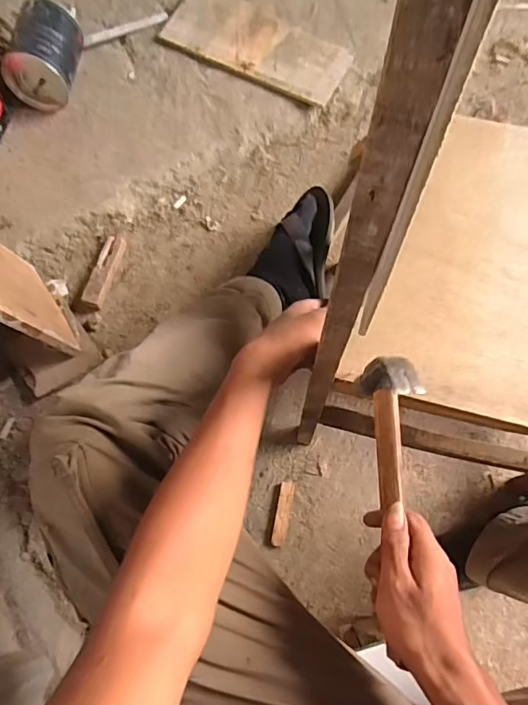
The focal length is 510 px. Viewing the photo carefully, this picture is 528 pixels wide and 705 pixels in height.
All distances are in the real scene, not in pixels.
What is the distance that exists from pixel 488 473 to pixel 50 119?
969 mm

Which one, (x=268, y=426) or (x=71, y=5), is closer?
(x=268, y=426)

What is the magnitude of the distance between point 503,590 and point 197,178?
0.811 metres

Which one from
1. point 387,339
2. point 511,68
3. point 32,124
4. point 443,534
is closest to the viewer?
point 387,339

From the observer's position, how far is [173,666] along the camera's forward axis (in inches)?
10.85

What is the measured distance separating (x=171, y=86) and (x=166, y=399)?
0.703 metres

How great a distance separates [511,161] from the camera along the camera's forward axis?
587 mm

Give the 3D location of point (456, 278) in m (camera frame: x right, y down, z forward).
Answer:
(0.195, -0.071, 0.541)

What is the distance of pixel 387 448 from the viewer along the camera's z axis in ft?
1.391

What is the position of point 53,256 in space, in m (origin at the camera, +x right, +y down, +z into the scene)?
(-0.365, -0.159, 0.913)

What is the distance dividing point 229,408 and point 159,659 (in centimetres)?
19.8

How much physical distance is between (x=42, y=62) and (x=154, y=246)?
1.164 ft

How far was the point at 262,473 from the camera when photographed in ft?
2.565

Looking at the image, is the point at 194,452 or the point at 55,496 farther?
the point at 55,496

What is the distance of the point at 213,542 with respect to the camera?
0.349m

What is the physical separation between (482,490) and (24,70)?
1025 mm

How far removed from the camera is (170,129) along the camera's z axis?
97.9cm

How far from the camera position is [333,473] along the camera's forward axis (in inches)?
30.59

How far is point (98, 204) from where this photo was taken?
3.036 ft

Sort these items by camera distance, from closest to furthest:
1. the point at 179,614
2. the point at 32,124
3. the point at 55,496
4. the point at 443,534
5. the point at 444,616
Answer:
the point at 179,614, the point at 444,616, the point at 55,496, the point at 443,534, the point at 32,124

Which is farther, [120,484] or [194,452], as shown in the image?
[120,484]

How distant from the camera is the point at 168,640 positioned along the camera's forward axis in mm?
285

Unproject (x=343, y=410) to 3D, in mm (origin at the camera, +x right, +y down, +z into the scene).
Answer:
(97, 76, 631)
